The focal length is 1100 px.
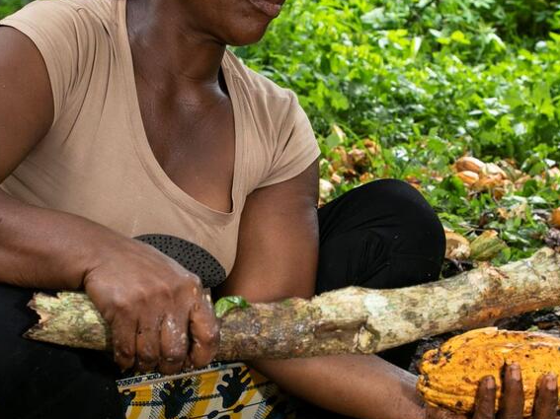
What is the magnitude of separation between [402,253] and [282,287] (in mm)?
257

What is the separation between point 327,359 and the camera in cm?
204

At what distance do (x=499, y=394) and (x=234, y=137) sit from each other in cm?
80

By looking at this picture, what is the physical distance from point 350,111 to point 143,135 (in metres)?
2.65

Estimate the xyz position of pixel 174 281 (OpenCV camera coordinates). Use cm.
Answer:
(-16, 11, 166)

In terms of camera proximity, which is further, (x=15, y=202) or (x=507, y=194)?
(x=507, y=194)

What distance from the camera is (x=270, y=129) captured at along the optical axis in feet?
7.75

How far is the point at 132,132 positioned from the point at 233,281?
40 cm

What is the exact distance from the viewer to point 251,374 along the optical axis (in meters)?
2.13

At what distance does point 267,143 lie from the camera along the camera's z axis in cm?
235

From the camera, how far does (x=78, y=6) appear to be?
2134 millimetres

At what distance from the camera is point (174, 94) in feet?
7.39

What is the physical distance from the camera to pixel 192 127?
227cm

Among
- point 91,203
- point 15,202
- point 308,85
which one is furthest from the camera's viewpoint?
point 308,85

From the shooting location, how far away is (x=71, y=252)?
1.70 meters

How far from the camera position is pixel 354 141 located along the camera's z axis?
4.42 metres

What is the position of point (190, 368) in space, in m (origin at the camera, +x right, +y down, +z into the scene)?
(-0.15, 0.27, 1.88)

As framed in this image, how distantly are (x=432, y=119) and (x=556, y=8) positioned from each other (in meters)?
2.76

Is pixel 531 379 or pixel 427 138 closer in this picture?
pixel 531 379

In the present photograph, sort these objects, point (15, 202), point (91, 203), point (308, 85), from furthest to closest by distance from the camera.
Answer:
point (308, 85) > point (91, 203) > point (15, 202)

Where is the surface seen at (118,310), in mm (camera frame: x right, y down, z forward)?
(-237, 148, 1638)

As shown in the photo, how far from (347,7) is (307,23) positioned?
0.52 metres

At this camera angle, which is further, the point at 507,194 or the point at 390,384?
the point at 507,194
